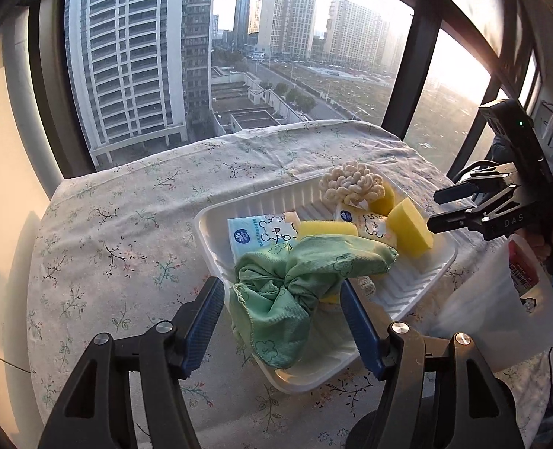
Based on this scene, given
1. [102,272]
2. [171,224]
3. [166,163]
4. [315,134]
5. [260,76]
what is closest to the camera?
[102,272]

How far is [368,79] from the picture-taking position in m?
0.709

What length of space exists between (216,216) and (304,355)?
0.533 feet

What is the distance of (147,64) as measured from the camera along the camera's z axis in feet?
1.364

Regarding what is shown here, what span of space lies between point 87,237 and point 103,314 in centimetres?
11.6

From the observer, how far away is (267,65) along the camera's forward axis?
569 mm

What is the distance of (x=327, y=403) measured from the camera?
14.4 centimetres

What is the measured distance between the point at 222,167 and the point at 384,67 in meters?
0.819

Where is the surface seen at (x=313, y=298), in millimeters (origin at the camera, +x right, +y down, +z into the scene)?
(23, 46, 135)

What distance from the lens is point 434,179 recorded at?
0.396m

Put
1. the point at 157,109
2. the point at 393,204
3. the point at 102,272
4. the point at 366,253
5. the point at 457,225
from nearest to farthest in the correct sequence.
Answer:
1. the point at 366,253
2. the point at 457,225
3. the point at 102,272
4. the point at 393,204
5. the point at 157,109

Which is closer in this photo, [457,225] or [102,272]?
[457,225]

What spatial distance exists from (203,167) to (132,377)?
297 mm

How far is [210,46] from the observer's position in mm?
463

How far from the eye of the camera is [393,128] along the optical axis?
2.619 ft

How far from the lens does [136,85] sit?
440 mm

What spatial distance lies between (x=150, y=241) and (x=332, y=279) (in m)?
0.203

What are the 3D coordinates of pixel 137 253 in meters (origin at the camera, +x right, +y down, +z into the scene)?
(-0.155, 0.032, 0.221)

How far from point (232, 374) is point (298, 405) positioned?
60 mm

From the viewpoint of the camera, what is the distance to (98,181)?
0.294 meters

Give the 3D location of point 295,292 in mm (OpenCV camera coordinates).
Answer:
(11, 41, 134)

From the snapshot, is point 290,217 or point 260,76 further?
point 260,76

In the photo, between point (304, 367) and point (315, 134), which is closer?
point (304, 367)
